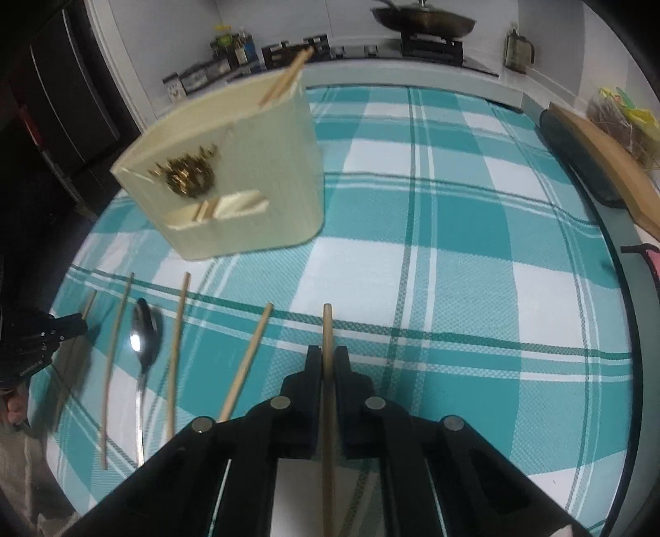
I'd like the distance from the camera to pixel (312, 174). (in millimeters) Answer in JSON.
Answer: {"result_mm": 180}
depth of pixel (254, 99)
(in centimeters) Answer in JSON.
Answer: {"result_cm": 19.7}
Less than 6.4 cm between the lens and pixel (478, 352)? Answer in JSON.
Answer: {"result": false}
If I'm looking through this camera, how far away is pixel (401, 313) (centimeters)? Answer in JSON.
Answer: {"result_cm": 17.3}
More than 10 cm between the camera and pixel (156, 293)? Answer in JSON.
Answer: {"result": true}
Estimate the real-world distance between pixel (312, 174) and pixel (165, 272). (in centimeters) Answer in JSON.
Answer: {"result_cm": 18.6}
